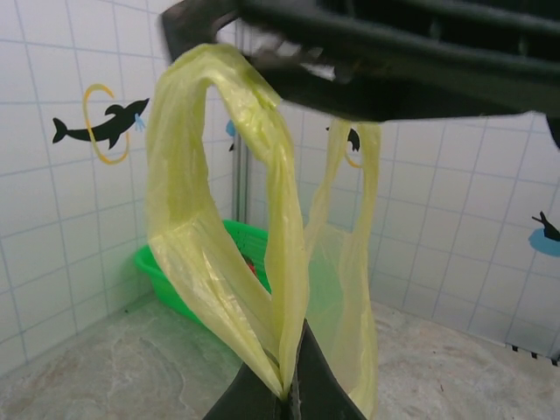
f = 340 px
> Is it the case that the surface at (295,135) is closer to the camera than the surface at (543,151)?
nope
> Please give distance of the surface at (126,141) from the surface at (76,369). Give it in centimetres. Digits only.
37.0
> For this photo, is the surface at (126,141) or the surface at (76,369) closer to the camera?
surface at (76,369)
